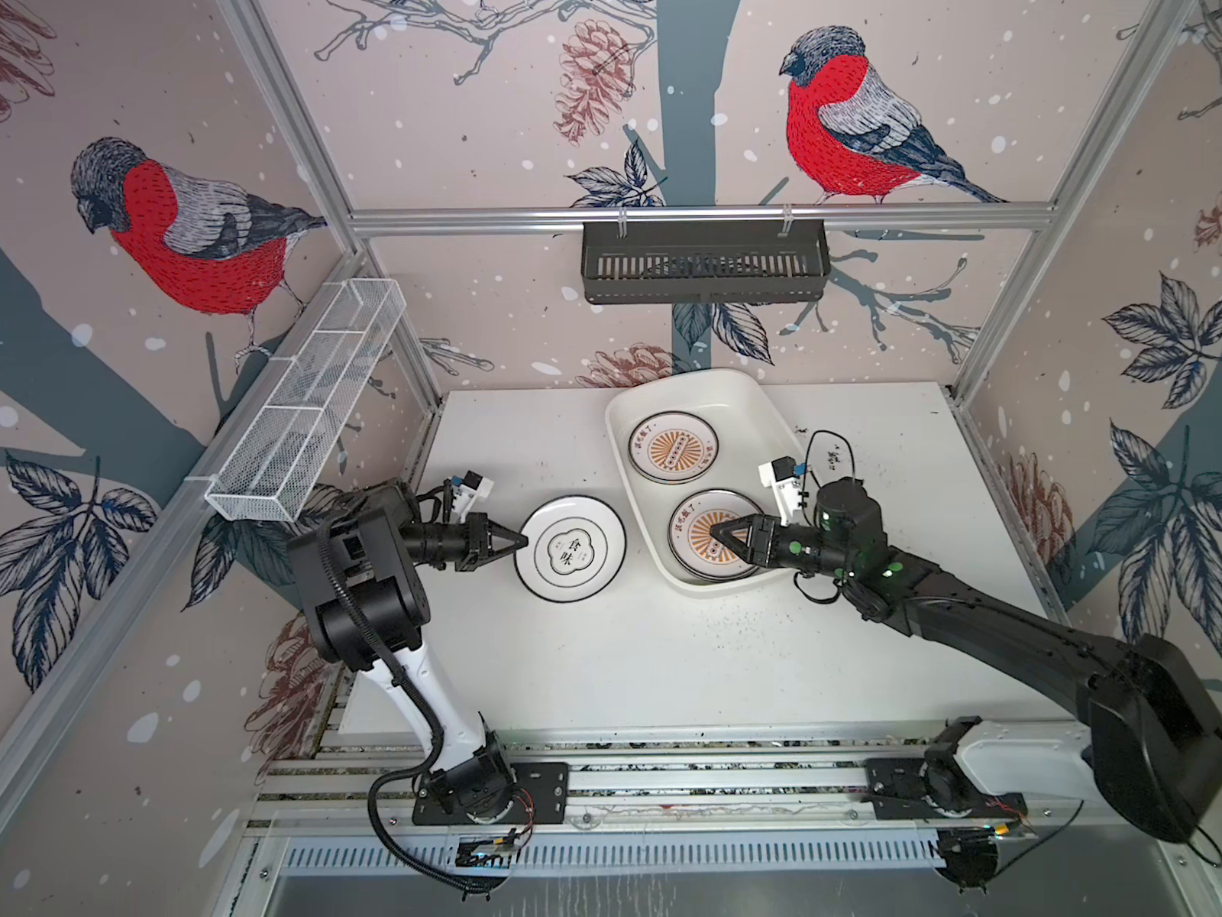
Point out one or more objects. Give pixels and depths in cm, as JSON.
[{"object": "white wire mesh shelf", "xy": [266, 477], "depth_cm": 70.9}, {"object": "horizontal aluminium frame bar", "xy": [993, 218], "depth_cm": 94.1}, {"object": "black thin cable", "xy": [1061, 831], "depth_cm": 71.3}]
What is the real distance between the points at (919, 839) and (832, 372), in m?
0.851
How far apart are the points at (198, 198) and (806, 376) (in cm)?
106.5
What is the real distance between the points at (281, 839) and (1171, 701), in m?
1.014
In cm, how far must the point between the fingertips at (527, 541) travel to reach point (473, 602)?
12.4
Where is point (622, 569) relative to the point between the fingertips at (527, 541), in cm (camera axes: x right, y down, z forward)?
15.7, 3.6, -4.0
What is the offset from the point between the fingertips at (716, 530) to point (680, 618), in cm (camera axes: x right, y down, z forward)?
-4.8, 16.4, 12.4
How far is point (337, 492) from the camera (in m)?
0.952
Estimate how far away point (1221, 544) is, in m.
0.667
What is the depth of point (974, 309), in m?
1.111
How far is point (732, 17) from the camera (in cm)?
76.6
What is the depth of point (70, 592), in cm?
53.0
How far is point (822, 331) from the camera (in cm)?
117.0
